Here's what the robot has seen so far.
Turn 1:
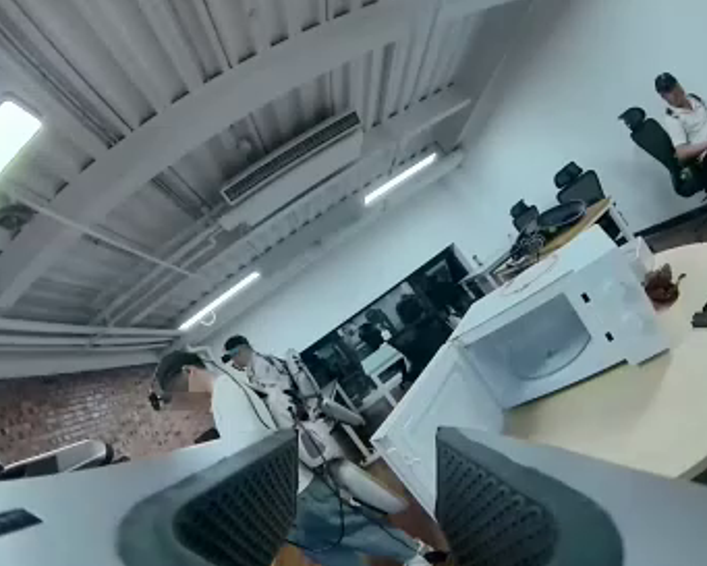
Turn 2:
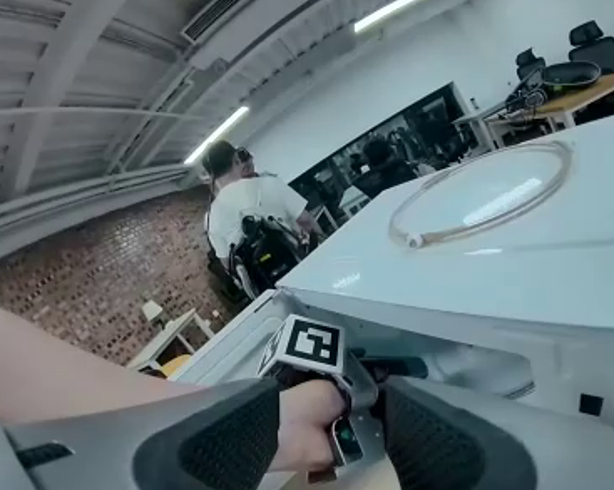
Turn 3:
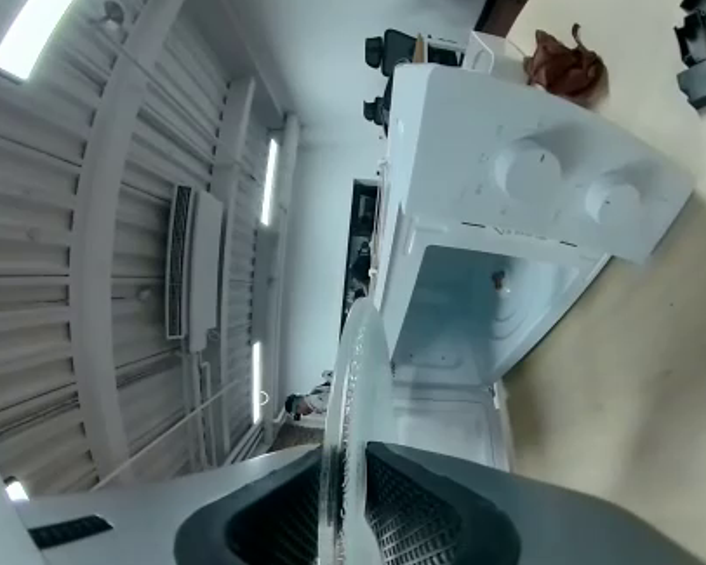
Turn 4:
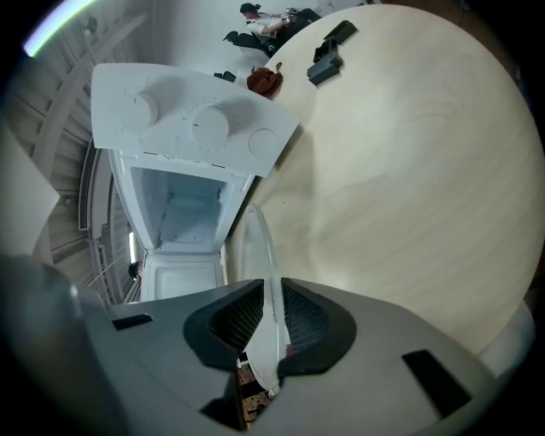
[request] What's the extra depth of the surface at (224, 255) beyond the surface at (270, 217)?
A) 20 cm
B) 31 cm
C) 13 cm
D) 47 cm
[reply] A
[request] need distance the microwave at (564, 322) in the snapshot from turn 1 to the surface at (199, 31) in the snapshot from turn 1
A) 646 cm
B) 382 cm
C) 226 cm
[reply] C
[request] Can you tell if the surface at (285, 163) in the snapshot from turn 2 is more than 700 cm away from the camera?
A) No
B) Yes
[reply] A
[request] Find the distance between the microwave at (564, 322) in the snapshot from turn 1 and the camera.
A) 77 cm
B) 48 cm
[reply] A
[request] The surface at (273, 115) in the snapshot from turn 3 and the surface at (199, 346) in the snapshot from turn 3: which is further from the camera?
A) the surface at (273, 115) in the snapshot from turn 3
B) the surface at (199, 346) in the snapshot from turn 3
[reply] A
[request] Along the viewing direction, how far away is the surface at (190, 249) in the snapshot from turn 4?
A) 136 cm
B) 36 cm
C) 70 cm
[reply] B
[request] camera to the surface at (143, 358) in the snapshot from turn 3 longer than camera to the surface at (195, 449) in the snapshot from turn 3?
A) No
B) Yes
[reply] A
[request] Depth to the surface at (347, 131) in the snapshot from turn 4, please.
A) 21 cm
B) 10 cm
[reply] B
